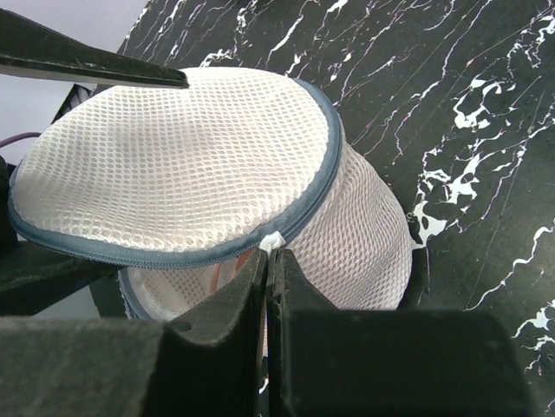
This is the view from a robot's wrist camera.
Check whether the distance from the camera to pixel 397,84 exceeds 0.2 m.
yes
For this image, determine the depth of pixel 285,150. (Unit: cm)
17.8 cm
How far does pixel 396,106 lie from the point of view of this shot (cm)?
31.0 cm
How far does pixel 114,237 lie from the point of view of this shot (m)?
0.141 m
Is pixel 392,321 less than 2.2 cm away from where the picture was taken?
no
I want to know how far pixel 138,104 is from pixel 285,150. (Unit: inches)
3.2 in
